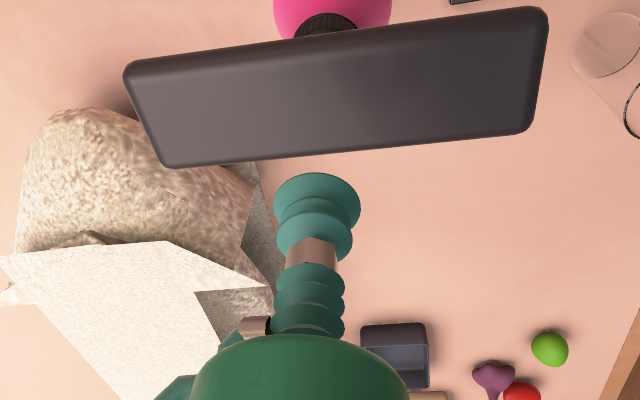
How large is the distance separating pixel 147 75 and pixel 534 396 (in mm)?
791

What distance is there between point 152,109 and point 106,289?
0.931 ft

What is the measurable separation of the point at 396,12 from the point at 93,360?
0.472 m

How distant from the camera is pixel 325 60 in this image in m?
0.158

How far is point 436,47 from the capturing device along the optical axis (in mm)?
153

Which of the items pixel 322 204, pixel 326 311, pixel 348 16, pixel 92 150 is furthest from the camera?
pixel 92 150

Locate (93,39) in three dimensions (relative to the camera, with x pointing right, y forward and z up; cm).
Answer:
(-21.5, 41.7, 15.3)

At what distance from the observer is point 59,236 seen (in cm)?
38.5

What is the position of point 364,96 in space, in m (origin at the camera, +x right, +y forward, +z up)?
(0.017, 0.166, 0.039)

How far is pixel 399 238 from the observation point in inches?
22.07

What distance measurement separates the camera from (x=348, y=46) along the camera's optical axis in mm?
156

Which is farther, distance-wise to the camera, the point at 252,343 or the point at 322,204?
the point at 322,204

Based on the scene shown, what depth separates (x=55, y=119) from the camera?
0.371 metres

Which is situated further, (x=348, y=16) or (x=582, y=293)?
(x=582, y=293)

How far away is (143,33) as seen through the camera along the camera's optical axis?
411 millimetres

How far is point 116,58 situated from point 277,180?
20.6 cm

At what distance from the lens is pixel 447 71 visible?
0.158 metres

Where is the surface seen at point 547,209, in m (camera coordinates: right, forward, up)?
(0.270, 0.520, -0.011)

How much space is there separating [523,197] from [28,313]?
0.753m

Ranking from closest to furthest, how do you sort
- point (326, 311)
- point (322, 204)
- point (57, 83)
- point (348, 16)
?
1. point (326, 311)
2. point (322, 204)
3. point (348, 16)
4. point (57, 83)

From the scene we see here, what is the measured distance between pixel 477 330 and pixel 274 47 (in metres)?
0.631

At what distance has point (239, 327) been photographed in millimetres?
92

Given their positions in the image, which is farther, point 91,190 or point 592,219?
point 592,219
